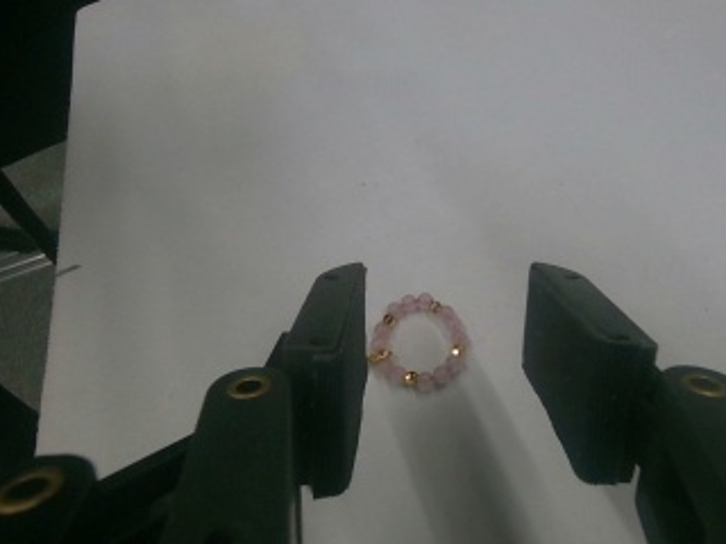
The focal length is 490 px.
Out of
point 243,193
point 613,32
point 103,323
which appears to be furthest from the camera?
point 613,32

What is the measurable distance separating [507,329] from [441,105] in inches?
4.09

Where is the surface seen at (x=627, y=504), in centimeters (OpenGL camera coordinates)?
(5.8, -5.1, -10.5)

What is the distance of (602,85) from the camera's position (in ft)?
0.615

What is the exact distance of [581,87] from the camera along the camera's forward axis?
0.619ft

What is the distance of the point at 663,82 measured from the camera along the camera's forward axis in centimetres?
18.3

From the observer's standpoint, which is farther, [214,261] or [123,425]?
[214,261]

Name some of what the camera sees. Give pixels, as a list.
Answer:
- bead ring (420,341)

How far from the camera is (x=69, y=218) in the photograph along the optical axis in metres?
0.193

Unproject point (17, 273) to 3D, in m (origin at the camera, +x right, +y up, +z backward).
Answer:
(-0.768, -0.002, -1.143)

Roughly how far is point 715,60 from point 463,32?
4.10 inches

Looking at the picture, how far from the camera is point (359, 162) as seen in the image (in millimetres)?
184

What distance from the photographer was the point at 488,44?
8.50 inches

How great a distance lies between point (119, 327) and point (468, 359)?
0.108m

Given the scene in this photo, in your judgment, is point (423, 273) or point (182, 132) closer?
point (423, 273)

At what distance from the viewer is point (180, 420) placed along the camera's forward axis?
0.136 meters

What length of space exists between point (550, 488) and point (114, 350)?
5.06 inches

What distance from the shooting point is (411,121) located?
0.194 meters
